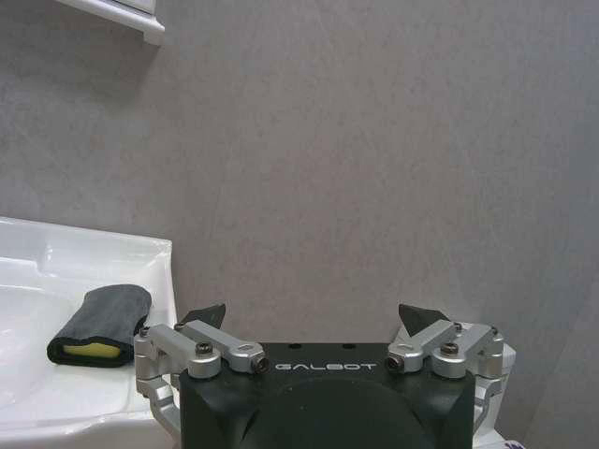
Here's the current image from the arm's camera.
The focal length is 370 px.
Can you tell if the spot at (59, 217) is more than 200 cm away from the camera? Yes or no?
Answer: no
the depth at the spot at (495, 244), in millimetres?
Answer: 1145 mm
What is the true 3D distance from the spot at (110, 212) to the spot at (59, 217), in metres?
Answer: 0.090 m
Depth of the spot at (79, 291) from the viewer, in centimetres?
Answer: 62.0 cm
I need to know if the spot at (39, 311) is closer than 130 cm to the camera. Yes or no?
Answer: yes
